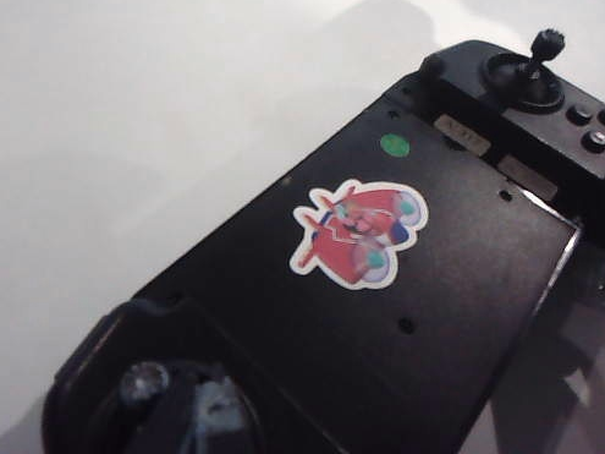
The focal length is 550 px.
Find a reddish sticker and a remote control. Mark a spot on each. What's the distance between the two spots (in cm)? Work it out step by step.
Reddish sticker: at (358, 230), depth ~ 16.3 cm
Remote control: at (367, 283), depth ~ 15.3 cm
Difference in the image plane ~ 1.3 cm
Depth difference = 16.3 - 15.3 = 1.0 cm
Total distance = sqrt(difference in the image plane**2 + depth difference**2) = sqrt(1.3**2 + 1.0**2) = 1.6 cm
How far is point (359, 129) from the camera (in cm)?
19.0
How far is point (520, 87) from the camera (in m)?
0.200
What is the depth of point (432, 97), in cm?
20.5
